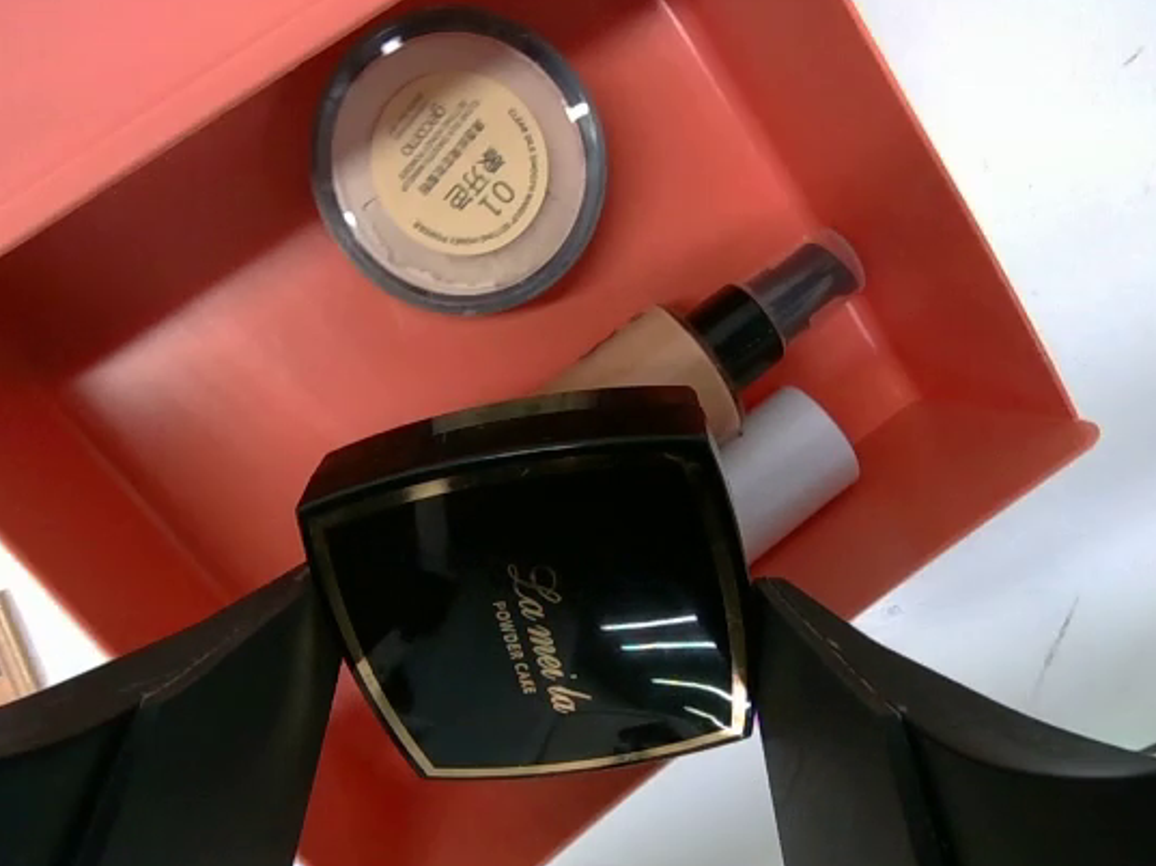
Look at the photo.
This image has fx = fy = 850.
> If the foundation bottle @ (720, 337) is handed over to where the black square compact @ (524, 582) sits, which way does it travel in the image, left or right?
Left
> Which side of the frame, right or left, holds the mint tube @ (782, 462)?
Right
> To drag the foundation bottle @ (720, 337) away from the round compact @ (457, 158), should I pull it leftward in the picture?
No
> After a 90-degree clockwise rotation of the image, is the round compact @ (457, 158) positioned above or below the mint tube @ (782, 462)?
Above
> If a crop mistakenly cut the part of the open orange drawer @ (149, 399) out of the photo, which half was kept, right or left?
Right
